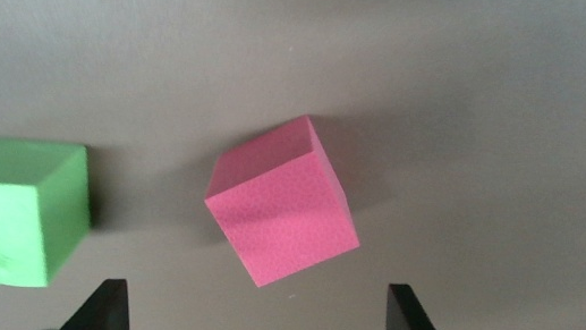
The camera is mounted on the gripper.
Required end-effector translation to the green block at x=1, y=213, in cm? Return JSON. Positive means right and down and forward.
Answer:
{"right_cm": -13.0, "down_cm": -2.1, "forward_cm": 5.2}
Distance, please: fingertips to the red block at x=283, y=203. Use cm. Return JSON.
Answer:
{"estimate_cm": 6.3}
